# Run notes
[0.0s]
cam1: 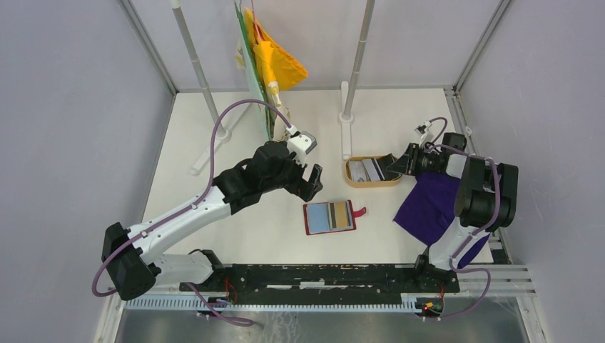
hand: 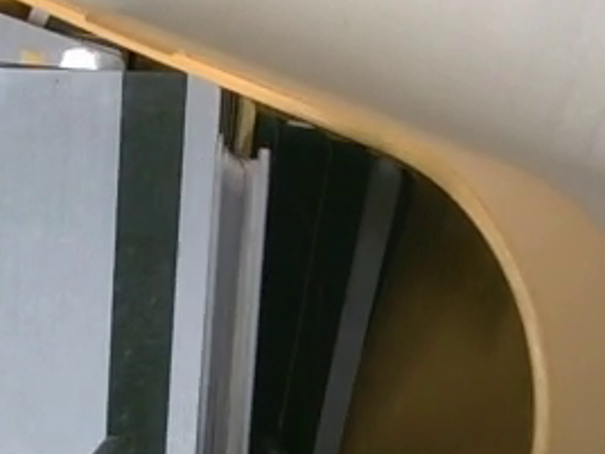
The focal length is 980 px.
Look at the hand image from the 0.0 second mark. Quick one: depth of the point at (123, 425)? About 0.168m.
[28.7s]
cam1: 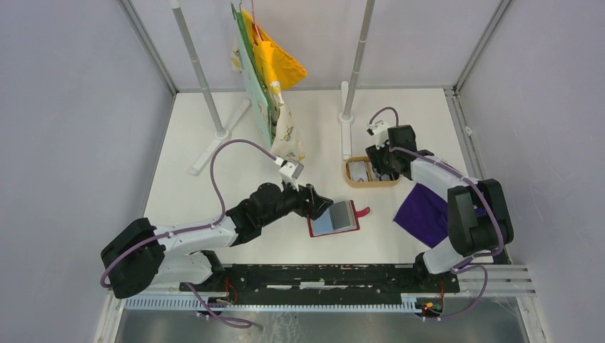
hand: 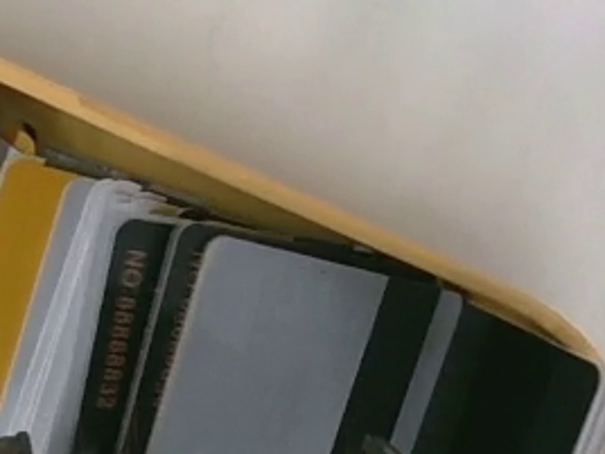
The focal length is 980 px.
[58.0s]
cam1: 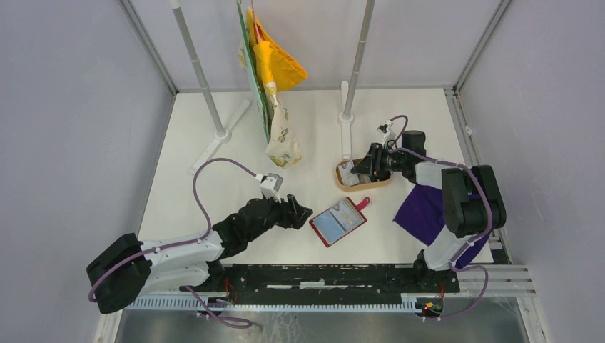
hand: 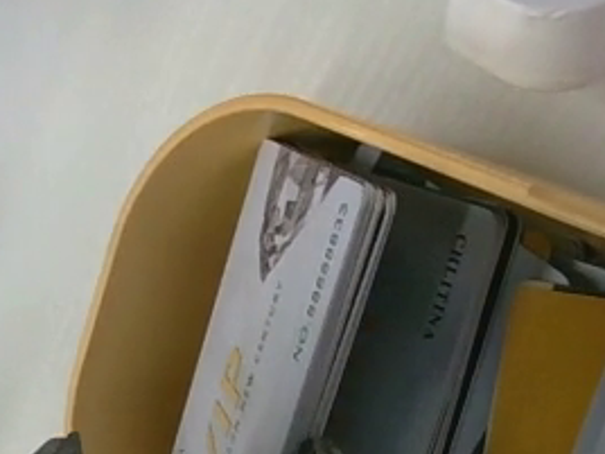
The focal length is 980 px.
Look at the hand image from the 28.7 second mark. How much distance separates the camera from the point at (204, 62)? About 0.180m.
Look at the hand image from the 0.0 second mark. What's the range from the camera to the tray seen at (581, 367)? About 0.126m.
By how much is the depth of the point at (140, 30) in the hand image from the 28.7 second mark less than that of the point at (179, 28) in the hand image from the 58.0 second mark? 0.074m.
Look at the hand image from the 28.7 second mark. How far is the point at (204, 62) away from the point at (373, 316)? About 0.057m.
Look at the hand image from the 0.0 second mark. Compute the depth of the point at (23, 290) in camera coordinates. About 0.174m.
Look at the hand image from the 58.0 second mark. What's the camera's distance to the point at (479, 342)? About 0.155m.
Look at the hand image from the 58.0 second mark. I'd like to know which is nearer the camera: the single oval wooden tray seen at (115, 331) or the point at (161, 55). The single oval wooden tray seen at (115, 331).
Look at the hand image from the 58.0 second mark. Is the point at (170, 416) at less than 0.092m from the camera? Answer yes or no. No.
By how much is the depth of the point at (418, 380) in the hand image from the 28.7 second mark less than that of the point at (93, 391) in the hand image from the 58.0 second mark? 0.032m.
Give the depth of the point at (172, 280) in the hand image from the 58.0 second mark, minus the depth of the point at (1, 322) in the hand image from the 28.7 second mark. 0.042m.
